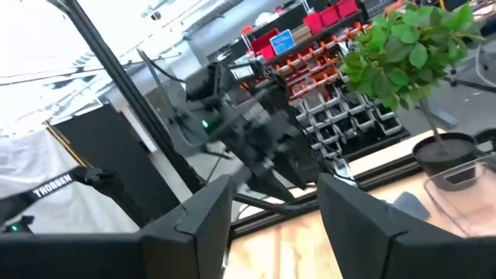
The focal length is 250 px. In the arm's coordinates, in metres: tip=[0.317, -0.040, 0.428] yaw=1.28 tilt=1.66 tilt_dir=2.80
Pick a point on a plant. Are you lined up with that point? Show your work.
Plant: pixel (401, 54)
Spot straight below the gripper: below the picture
Offset right in the picture ≈ 0.265 m
Offset up in the picture ≈ 0.356 m
Picture right, in the arm's axes = (cos(yaw), sin(yaw)) = (cos(1.28), sin(1.28)) = (0.287, 0.958)
Picture up, in the arm's axes = (-sin(yaw), cos(yaw)) = (-0.958, 0.287)
Move = offset right · picture right + offset up · picture up = 0.265 · (0.287, 0.958) + 0.356 · (-0.958, 0.287) = (-0.265, 0.356) m
Goal = tip + move = (0.317, -0.040) + (-0.265, 0.356) = (0.052, 0.316) m
Distance to move = √((-0.265)² + 0.356²) = 0.444 m
Lined up (within 0.02 m)? 0.444 ≥ 0.02, so no
